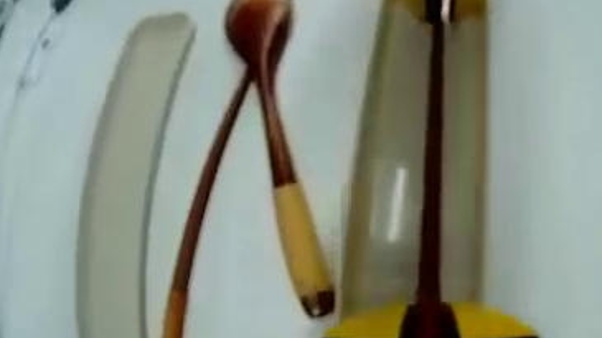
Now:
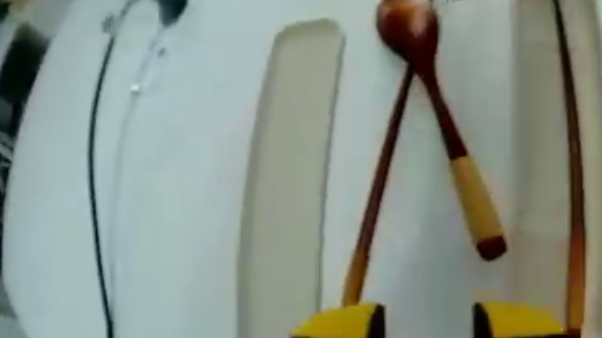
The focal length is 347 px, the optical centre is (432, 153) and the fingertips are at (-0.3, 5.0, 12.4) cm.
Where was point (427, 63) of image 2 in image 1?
[269, 67]
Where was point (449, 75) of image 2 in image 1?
[291, 80]
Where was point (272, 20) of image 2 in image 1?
[136, 11]
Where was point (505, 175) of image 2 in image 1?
[340, 203]
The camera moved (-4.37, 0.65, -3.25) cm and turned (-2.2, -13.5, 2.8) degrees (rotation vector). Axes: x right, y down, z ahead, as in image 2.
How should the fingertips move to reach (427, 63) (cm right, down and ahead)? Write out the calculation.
Same point in image 1: (269, 67)
Lens distortion: too large to triangulate
Depth by eye ≈ 20.2 cm
Right of the camera ≈ -0.3 cm
Down from the camera ≈ -5.4 cm
From the fingertips = (right, down, depth) − fingertips = (-0.3, -5.4, 20.2) − (-0.3, 5.0, 12.4) = (0.0, -10.4, 7.8) cm
Between the fingers? no
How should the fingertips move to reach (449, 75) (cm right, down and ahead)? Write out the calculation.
Same point in image 1: (291, 80)
Lens distortion: too large to triangulate
Depth by eye ≈ 20.5 cm
Right of the camera = (x − centre x) × depth ÷ focal length = (449 − 432) × 20.5 ÷ 347 = 1.0 cm
Down from the camera = (y − centre y) × depth ÷ focal length = (75 − 153) × 20.5 ÷ 347 = -4.6 cm
From the fingertips = (right, down, depth) − fingertips = (1.0, -4.6, 20.5) − (-0.3, 5.0, 12.4) = (1.3, -9.6, 8.1) cm
Between the fingers? no
